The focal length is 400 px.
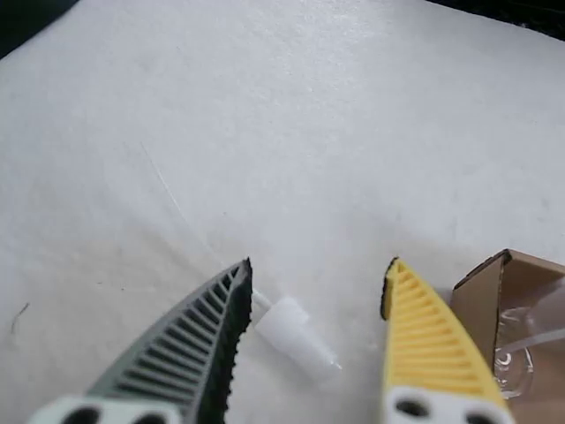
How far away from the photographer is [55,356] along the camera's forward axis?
187 mm

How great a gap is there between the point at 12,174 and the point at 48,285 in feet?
0.27

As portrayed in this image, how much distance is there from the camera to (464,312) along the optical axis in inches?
7.62

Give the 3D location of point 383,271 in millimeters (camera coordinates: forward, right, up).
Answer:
(226, 57, -33)

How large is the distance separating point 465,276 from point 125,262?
183 millimetres

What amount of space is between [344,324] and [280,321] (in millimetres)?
34

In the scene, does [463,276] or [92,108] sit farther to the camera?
[92,108]

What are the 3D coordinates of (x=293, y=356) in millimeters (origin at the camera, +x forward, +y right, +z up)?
(196, 5, -70)

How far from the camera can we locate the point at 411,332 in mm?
95

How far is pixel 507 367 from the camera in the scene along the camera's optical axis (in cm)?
19.8

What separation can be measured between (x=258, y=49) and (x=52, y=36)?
16.3 cm

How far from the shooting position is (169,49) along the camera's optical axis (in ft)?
1.05

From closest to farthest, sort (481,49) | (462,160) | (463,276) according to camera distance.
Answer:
1. (463,276)
2. (462,160)
3. (481,49)

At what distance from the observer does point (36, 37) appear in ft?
1.03

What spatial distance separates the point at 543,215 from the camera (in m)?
0.26

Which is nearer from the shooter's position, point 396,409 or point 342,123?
point 396,409

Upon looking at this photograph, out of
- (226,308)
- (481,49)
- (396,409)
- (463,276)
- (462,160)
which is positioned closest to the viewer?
(396,409)

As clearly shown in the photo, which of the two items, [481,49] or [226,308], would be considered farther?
[481,49]

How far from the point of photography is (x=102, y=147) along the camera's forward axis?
0.26 meters

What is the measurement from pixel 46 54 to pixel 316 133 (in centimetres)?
21.5

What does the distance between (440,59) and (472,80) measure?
1.32 inches

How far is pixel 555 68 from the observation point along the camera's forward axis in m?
0.34

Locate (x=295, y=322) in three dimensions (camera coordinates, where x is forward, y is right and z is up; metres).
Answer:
(0.205, 0.007, -0.056)
